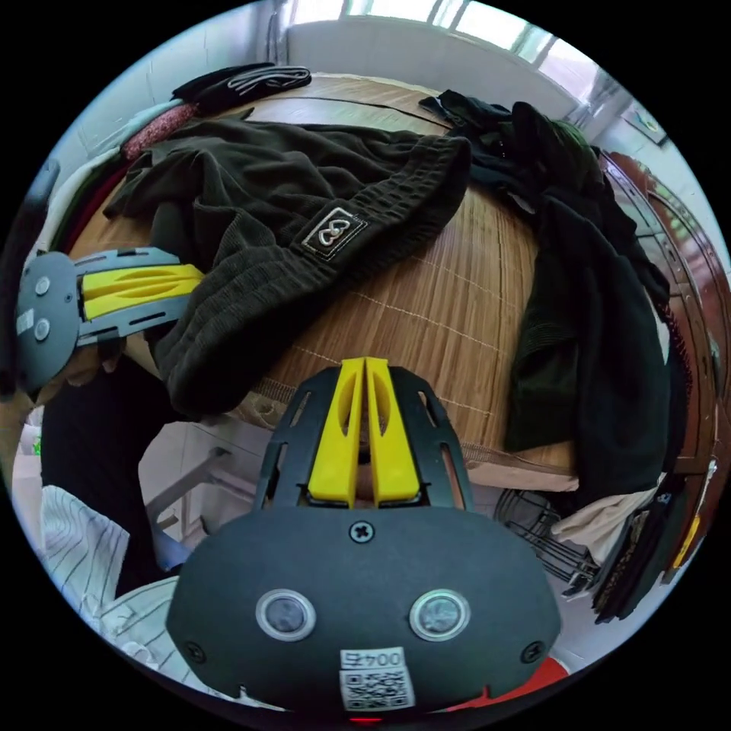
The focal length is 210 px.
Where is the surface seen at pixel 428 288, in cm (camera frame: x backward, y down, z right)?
(-23.5, -9.8, 7.9)

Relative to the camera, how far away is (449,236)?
25.4 cm

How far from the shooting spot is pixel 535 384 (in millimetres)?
195

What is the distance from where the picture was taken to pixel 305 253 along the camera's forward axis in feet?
0.594

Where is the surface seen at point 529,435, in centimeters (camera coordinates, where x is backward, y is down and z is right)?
(-19.8, 7.3, 19.6)

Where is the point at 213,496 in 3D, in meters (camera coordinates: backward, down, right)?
(-0.683, 0.528, -0.628)

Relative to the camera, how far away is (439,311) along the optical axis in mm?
232

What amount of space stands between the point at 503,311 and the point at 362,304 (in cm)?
19.3

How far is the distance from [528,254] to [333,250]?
34.5 centimetres

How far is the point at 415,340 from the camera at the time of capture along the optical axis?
0.223m

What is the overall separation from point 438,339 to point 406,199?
0.167 metres

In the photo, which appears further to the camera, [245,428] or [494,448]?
[245,428]

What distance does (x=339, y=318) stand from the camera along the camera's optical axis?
0.218 meters

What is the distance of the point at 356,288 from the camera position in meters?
0.225

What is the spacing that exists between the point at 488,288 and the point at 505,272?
56 millimetres

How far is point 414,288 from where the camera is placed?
0.763 feet

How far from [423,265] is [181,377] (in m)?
0.277

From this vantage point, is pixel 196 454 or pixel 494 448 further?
pixel 196 454

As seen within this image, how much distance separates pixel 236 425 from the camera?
77.0cm

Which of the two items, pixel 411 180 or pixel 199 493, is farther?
pixel 199 493
